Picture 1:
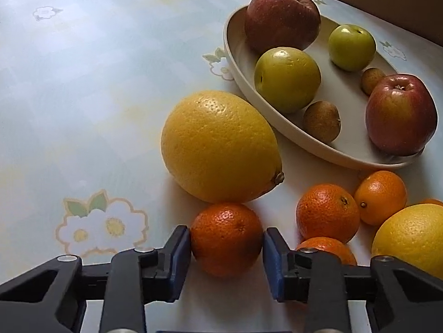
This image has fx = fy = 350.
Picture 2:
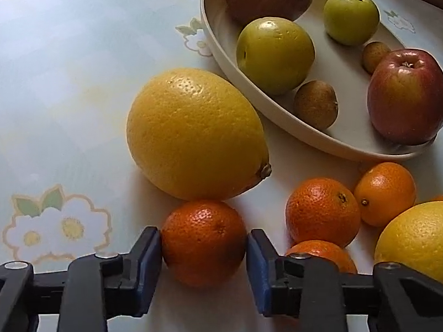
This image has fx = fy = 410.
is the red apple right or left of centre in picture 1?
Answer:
right
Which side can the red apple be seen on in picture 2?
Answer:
right
